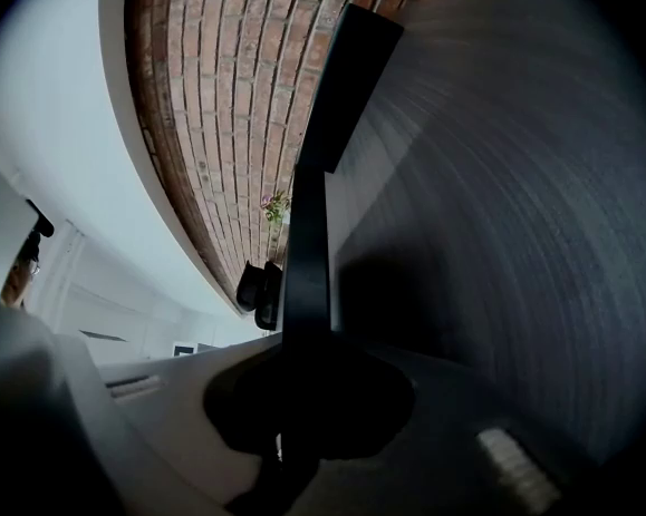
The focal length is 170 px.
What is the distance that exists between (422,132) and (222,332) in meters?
4.621

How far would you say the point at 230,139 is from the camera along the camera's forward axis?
45.0 centimetres

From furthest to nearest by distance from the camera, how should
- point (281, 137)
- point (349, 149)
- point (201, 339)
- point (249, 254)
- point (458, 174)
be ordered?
1. point (201, 339)
2. point (249, 254)
3. point (281, 137)
4. point (349, 149)
5. point (458, 174)

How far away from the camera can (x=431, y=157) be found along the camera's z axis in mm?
84

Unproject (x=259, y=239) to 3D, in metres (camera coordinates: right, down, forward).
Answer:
(-0.387, -0.114, 0.982)

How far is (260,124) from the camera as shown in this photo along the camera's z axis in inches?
16.42

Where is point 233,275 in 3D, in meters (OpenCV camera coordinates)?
(-0.880, 0.184, 1.546)

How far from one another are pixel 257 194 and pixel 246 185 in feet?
0.207

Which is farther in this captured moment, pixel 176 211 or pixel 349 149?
pixel 176 211

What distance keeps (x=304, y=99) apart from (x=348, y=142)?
0.295 metres

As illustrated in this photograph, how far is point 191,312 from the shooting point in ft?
10.607

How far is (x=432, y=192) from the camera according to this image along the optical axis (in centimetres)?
8.4

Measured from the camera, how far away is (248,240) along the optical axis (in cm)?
99.1

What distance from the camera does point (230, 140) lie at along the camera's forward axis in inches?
17.85

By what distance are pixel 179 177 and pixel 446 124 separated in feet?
2.938

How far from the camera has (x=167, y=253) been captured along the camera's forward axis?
0.899 meters

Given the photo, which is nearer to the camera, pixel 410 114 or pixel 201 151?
pixel 410 114

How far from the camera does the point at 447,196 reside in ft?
0.243

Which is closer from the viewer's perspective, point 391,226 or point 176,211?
point 391,226

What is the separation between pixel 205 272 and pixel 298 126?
4.287 ft

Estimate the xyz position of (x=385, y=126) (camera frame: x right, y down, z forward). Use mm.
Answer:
(64, -130, 136)

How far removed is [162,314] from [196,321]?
2.637 ft

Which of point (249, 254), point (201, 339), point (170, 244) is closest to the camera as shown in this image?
point (170, 244)
